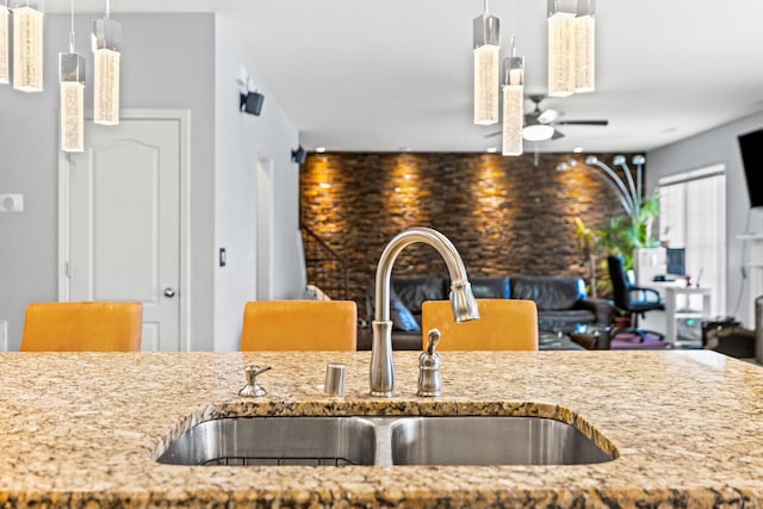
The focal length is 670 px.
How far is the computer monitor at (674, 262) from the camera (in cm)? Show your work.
Opposite edges: (675, 247), (675, 275)
Actual span ≈ 34.9 cm
Span in pixels = 275 - 247 = 28 px
Depth = focal length * actual span / span in pixels = 670 * 34.9 / 28 = 835.1 cm
